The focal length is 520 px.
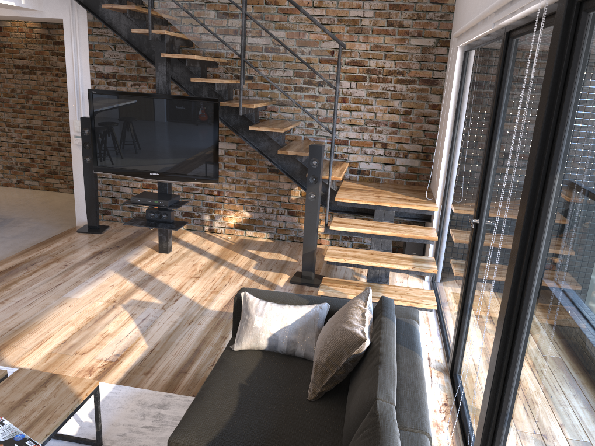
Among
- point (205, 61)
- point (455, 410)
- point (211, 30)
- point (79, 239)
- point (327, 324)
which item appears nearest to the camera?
point (327, 324)

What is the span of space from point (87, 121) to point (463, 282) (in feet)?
13.3

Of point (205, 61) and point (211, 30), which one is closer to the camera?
point (211, 30)

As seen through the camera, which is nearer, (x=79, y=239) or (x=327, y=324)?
(x=327, y=324)

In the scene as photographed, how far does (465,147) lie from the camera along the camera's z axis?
370 centimetres

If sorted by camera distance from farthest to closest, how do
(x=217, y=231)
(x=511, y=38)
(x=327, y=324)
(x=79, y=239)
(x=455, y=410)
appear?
(x=217, y=231) → (x=79, y=239) → (x=455, y=410) → (x=511, y=38) → (x=327, y=324)

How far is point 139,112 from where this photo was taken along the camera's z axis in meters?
4.56

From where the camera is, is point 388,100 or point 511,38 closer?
point 511,38

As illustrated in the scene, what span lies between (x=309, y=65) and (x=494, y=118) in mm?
1822

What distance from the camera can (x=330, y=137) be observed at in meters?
4.32

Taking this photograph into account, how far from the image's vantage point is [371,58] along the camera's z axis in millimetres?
5023

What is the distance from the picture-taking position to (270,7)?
163 inches

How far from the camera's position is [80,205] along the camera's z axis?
5.98m

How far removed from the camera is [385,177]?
5.29 m

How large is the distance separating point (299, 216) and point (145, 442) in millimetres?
3369

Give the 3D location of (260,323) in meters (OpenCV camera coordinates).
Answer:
(-0.19, 0.51, 2.62)

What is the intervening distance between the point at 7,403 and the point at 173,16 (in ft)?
10.7

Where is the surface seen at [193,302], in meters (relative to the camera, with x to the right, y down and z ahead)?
(-0.81, 0.62, 4.02)

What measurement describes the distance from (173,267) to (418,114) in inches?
109

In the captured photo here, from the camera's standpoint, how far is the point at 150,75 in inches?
214

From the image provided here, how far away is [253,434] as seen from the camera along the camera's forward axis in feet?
6.71

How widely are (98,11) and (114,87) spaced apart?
0.85m

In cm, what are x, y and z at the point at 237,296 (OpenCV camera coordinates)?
(-33, 40, 279)
